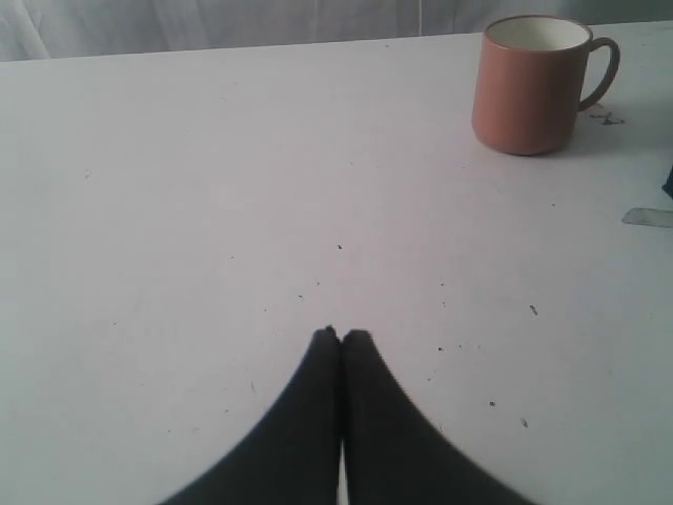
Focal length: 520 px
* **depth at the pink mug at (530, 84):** 39.3 cm
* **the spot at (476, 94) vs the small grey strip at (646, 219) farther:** the spot at (476, 94)
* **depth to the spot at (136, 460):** 24.3 cm
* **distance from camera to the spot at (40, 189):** 44.3 cm
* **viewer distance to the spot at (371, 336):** 29.3 cm
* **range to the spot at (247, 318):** 31.1 cm
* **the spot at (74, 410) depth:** 26.6 cm
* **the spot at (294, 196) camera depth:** 41.2 cm
